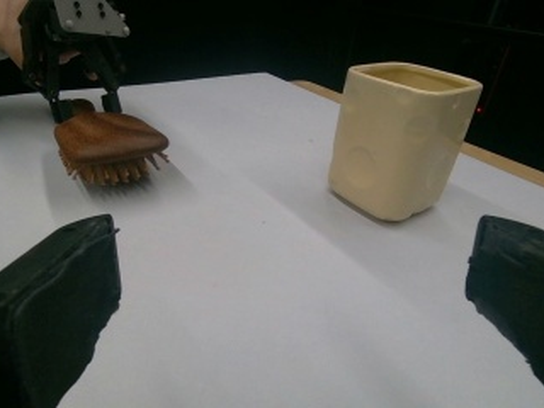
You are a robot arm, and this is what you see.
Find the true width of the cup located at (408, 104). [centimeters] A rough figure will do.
10 cm

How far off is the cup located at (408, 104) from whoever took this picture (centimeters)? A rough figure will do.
25 cm

